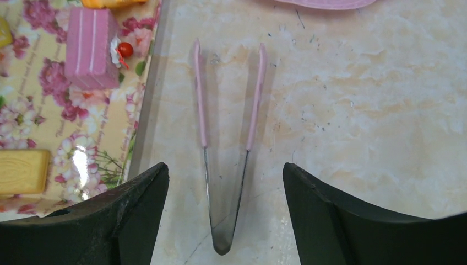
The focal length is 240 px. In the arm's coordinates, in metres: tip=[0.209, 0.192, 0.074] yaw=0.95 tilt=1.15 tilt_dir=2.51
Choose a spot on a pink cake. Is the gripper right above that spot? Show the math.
Pink cake: pixel (91, 71)
Where the gripper would land: (227, 177)
Gap right in the image: about -0.110 m
Gap up in the image: about 0.080 m
Image right, in the arm's axes = (cos(yaw), sin(yaw)) = (cos(0.95), sin(0.95)) = (0.582, 0.813)
Image up, in the arm's axes = (-sin(yaw), cos(yaw)) = (-0.813, 0.582)
Move = gap right * image right + gap up * image up = -0.110 * (0.582, 0.813) + 0.080 * (-0.813, 0.582) = (-0.129, -0.043) m
New position = tip + move = (0.209, 0.192) + (-0.129, -0.043) = (0.080, 0.149) m
Distance to move = sqrt((-0.129)^2 + (-0.043)^2) = 0.136 m
Lined up (within 0.02 m)? 0.136 >= 0.02, so no
